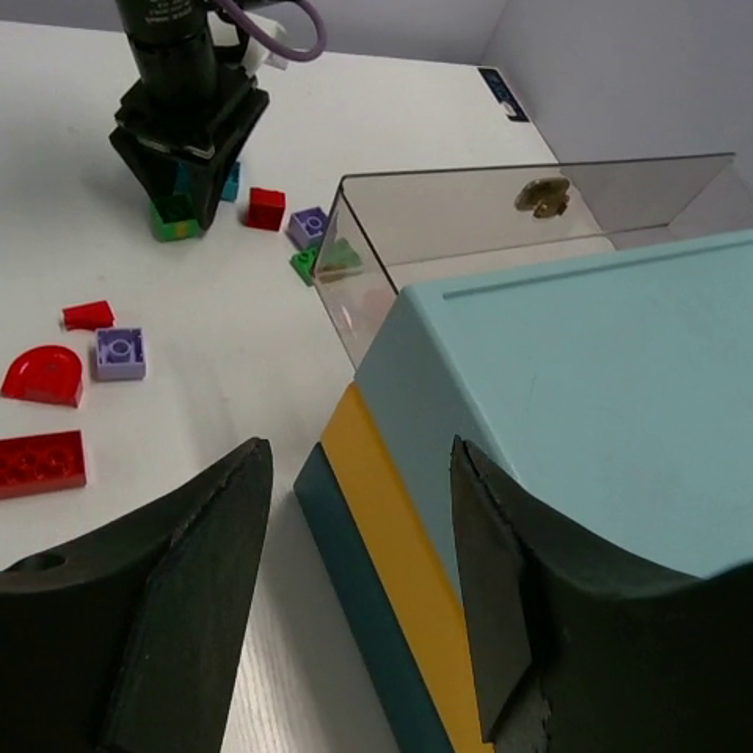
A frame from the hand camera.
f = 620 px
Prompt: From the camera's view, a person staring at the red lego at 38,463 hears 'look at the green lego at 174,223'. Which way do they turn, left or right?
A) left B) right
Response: B) right

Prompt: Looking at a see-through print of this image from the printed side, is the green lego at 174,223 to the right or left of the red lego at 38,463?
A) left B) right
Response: B) right

